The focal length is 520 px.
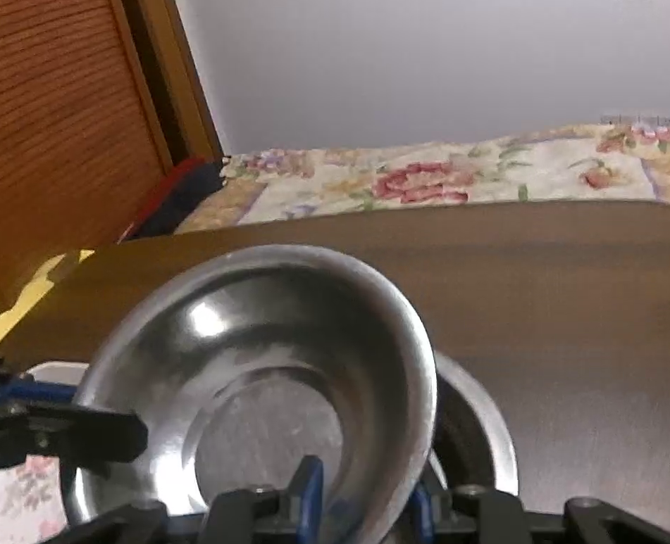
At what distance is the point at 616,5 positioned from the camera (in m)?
1.650

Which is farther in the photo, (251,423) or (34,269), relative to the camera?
(34,269)

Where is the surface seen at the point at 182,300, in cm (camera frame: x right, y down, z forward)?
(-5.8, 1.0, 19.2)

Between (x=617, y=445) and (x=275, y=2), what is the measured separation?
232.7 cm

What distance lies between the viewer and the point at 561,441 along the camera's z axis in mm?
223

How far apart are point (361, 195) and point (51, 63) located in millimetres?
854

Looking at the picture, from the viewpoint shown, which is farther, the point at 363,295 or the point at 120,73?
the point at 120,73

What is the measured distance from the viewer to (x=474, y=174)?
1.239 meters

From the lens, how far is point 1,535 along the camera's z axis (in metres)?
0.231

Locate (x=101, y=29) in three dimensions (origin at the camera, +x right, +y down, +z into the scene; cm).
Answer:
(-63.3, -67.4, 120.1)

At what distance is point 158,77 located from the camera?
1396 mm

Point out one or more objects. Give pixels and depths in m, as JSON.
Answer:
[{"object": "flowered bed", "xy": [435, 178], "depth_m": 1.267}]

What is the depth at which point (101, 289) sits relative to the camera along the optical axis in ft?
1.718

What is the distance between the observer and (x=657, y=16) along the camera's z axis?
5.252ft

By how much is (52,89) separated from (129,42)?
309 millimetres

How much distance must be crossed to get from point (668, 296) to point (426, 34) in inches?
78.48

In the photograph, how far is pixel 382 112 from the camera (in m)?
2.250

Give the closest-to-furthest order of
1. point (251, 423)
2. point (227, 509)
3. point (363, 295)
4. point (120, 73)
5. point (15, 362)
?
1. point (227, 509)
2. point (363, 295)
3. point (251, 423)
4. point (15, 362)
5. point (120, 73)
